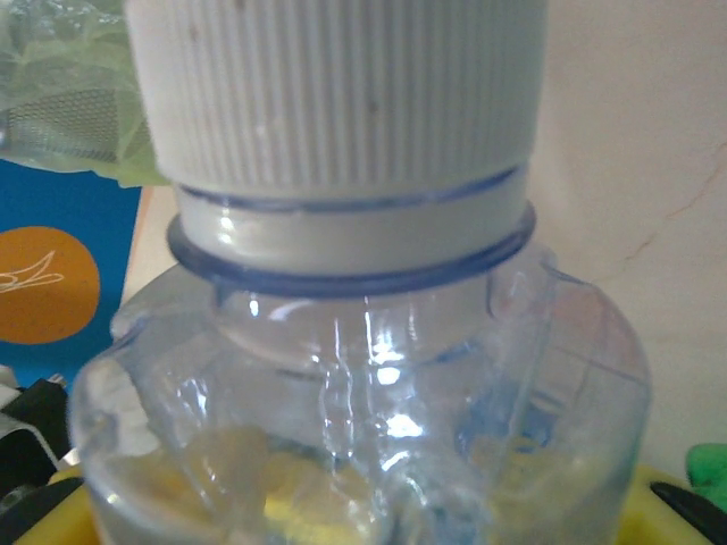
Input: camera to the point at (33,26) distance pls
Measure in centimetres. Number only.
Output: 16.0
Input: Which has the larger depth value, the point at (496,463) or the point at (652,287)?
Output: point at (652,287)
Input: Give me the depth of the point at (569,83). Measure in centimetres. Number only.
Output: 28.8
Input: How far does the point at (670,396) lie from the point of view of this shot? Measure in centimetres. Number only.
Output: 21.7
